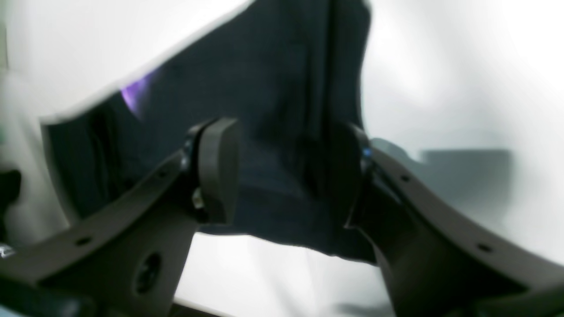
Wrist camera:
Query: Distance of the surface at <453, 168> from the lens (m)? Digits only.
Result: 0.166
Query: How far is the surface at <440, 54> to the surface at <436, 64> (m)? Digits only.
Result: 0.006
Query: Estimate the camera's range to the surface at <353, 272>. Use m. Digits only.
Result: 0.209
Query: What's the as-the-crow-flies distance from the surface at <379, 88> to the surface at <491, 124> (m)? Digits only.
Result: 0.072
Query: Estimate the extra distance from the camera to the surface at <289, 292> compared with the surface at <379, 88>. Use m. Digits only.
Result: 0.073
